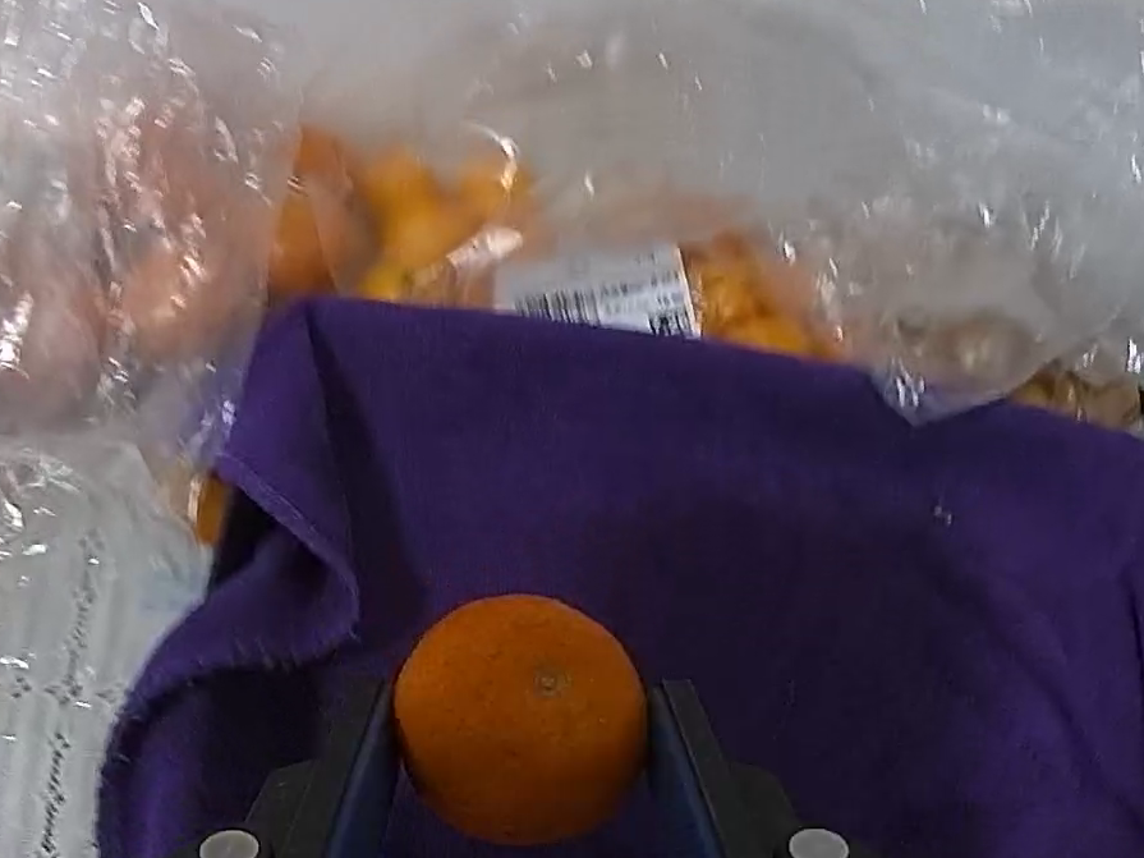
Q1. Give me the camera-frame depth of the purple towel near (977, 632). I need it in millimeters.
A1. 207 mm.

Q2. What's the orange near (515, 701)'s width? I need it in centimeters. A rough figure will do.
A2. 4 cm.

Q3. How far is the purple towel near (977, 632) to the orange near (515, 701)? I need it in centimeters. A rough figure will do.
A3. 17 cm.

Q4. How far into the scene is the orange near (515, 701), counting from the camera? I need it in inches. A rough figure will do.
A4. 4 in.

